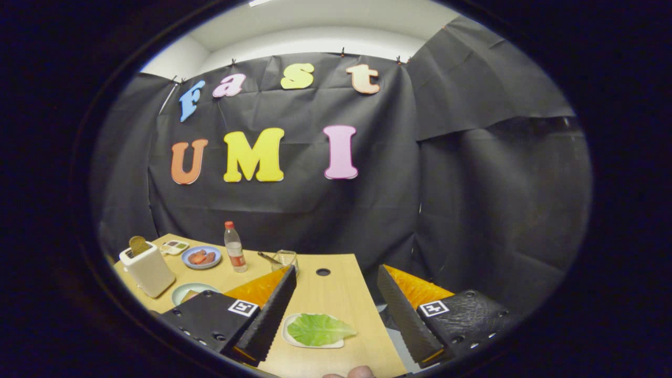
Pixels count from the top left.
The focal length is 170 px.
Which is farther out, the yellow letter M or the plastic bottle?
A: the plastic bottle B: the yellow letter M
B
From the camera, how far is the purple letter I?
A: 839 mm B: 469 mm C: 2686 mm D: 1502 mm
A
